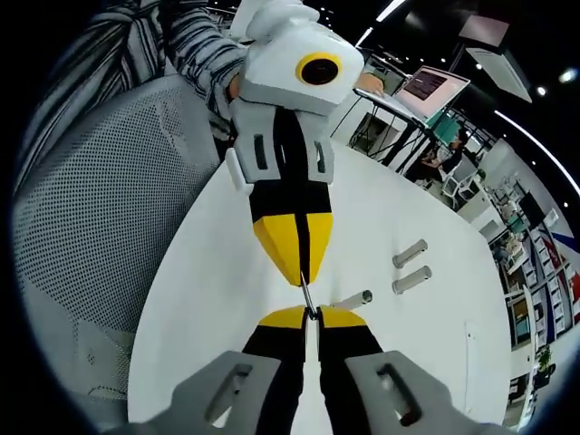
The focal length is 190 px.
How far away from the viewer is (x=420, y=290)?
280mm

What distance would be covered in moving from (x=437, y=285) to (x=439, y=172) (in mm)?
2119

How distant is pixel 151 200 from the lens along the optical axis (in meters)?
0.172

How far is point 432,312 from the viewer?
0.260 metres

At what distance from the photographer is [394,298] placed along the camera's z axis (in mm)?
251

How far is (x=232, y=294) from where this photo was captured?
180mm

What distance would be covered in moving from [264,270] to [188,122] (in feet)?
0.716

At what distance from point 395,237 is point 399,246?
0.018 m

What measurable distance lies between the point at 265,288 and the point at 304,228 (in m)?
0.112

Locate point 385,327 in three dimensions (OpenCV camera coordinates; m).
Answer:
(0.116, 0.146, 0.216)

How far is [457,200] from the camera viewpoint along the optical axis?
256.5 centimetres

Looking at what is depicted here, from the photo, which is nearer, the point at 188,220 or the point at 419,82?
the point at 188,220

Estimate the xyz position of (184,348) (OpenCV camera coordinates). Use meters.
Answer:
(-0.113, 0.122, 0.127)

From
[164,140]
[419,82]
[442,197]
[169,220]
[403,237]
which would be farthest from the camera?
[442,197]

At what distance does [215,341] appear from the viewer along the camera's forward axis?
0.144 metres

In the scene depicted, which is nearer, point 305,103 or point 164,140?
point 305,103

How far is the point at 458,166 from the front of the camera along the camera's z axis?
1.672 metres
